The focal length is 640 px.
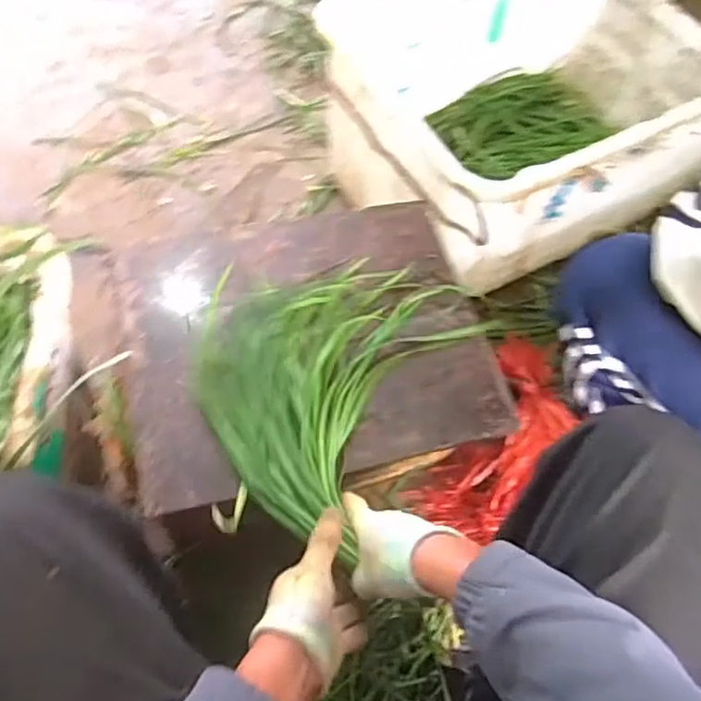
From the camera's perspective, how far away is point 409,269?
2.834ft

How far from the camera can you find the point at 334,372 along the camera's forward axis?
2.543 ft

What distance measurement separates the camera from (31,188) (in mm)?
1216

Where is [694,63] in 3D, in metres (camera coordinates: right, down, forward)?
(0.625, -0.525, 1.181)

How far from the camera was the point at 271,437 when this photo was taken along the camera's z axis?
0.703m

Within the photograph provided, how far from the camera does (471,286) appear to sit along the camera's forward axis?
42.26 inches

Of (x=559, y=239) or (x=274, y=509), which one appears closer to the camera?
(x=274, y=509)

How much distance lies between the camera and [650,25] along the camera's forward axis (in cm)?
119.3

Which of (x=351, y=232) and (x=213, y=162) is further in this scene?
(x=213, y=162)

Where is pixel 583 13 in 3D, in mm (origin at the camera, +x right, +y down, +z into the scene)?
(452, -659, 1252)

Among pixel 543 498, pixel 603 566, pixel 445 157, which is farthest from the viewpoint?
pixel 445 157

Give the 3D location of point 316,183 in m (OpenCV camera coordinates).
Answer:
(-0.071, -0.344, 1.304)

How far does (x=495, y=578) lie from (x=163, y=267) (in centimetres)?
57.1

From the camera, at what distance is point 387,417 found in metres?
0.775

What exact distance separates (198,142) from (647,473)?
1.109 meters

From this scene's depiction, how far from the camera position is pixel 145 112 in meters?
1.339

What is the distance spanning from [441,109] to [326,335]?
2.367 feet

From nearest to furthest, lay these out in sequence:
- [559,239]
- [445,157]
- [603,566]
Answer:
[603,566] → [445,157] → [559,239]

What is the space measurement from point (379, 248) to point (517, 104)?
0.626 metres

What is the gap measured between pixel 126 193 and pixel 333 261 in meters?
0.590

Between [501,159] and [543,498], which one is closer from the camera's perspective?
[543,498]

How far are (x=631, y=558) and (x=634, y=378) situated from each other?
23.8 centimetres

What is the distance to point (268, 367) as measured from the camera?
29.60 inches
